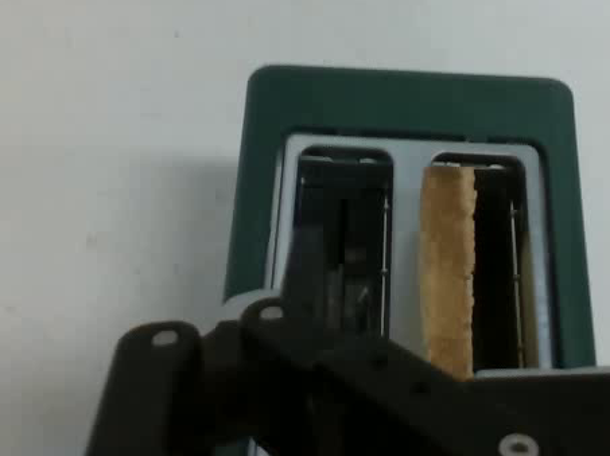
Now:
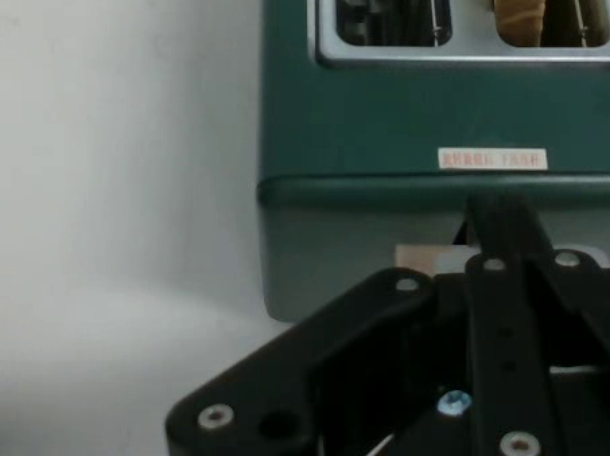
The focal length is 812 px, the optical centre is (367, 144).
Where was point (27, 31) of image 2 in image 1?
[20, 317]
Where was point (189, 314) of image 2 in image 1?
out of view
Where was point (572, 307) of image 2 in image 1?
on the gripper
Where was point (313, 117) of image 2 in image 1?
out of view
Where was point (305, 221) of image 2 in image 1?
out of view
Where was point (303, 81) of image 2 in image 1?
out of view
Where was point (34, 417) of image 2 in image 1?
out of view
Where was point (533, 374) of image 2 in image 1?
on the gripper
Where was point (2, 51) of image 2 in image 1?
out of view
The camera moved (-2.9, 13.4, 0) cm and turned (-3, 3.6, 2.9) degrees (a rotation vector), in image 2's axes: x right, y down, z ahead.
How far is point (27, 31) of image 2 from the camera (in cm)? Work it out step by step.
Same point in image 1: (20, 317)
Lens distortion: small
With the camera's turn undone = (20, 317) rotated by (3, -3.6, -2.9) degrees = (-30, 296)
Parallax in y = 296 − 31 = 265 px
Pixels from centre = 296 − 144 = 152 px
Depth = (focal length × move down − pixels from centre × move ahead) ÷ parallax = (812 × 13.4 − 152 × 0) ÷ 265 = (10880.8 − 0) ÷ 265 = 10880.8 ÷ 265 = 41.1 cm
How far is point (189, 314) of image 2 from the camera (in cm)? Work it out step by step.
Same point in image 1: out of view, so can't triangulate
Estimated depth ≈ 35.9 cm
